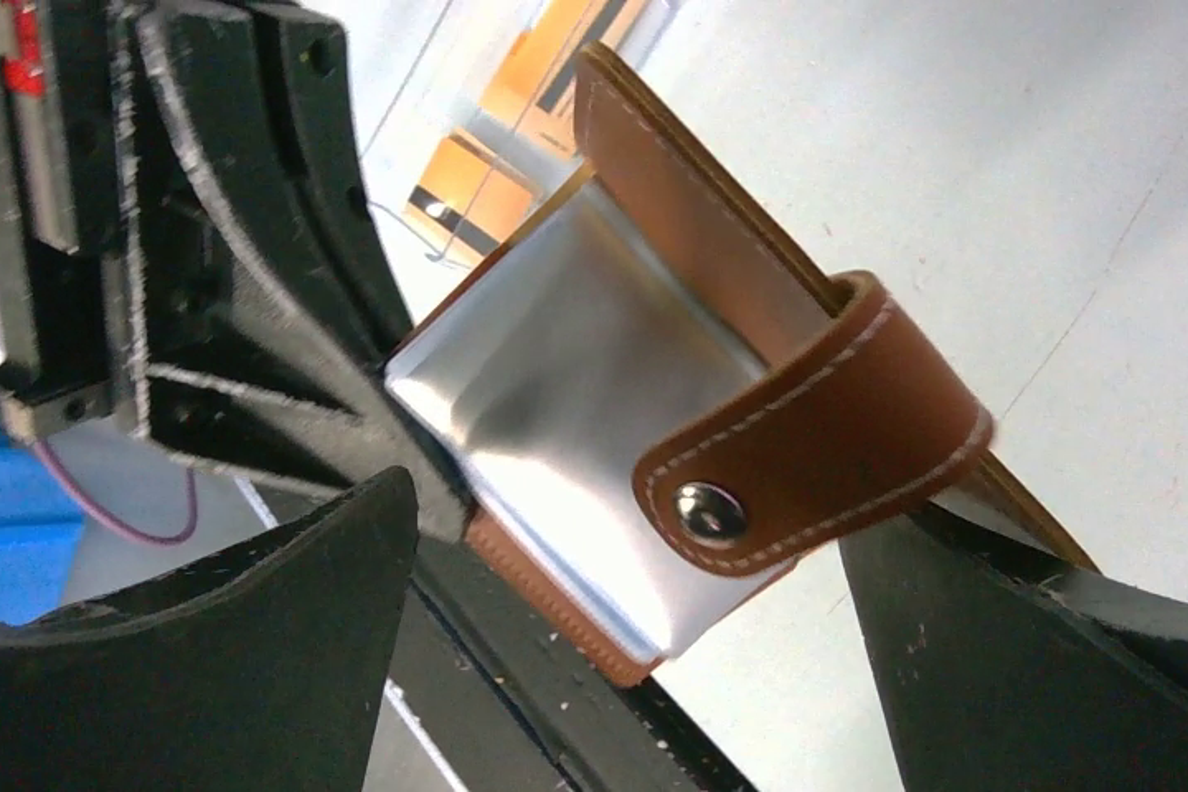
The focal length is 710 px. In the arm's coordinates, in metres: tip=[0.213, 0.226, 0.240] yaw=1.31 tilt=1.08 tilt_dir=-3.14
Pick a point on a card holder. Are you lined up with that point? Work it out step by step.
Card holder: at (644, 421)
Spot straight below the gripper: (639, 481)
Gap right in the image ≈ 0.003 m
Gap up in the image ≈ 0.013 m
Image right, in the arm's axes = (cos(yaw), sin(yaw)) = (cos(1.31), sin(1.31)) = (0.258, 0.966)
Image up, in the arm's axes = (-sin(yaw), cos(yaw)) = (-0.966, 0.258)
Move = gap right × image right + gap up × image up = 0.003 × (0.258, 0.966) + 0.013 × (-0.966, 0.258) = (-0.012, 0.006) m
Goal = tip + move = (0.213, 0.226) + (-0.012, 0.006) = (0.201, 0.232) m
Distance to move = √((-0.012)² + 0.006²) = 0.013 m
Lined up (within 0.02 m)? 0.013 < 0.02, so yes
